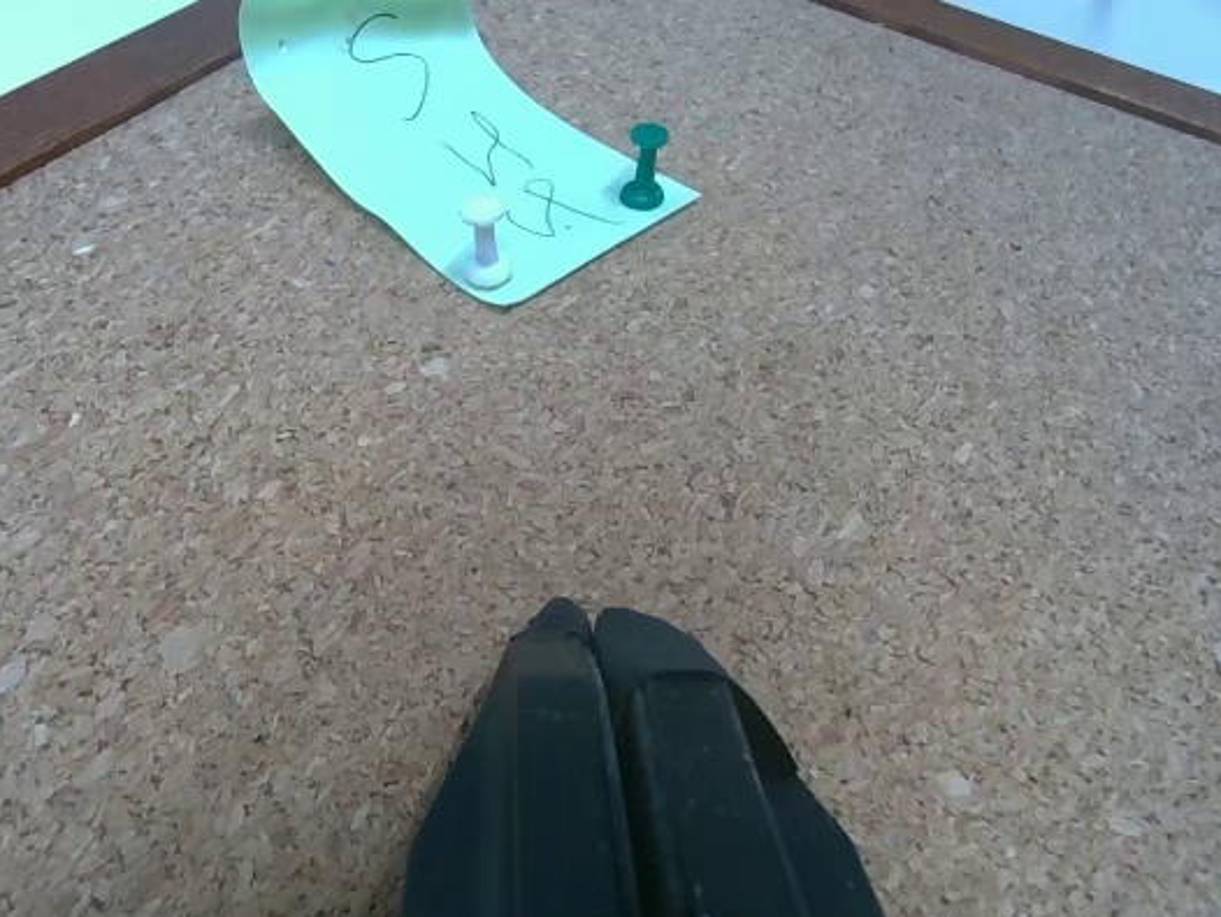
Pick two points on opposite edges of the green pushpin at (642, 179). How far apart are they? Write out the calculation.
True size ~ 1.4 cm
Edges: (640, 210), (647, 124)
Apparent size = sqrt((647 - 640)**2 + (210 - 124)**2) = 86 px
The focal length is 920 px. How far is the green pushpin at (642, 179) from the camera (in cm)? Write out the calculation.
Depth = focal length * true size / apparent size = 920 * 1.4 / 86 = 15.0 cm
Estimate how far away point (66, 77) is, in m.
0.162
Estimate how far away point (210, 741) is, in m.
0.096
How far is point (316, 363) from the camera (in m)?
0.129
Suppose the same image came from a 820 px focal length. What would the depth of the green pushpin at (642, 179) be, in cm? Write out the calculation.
Depth = focal length * true size / apparent size = 820 * 1.4 / 86 = 13.3 cm
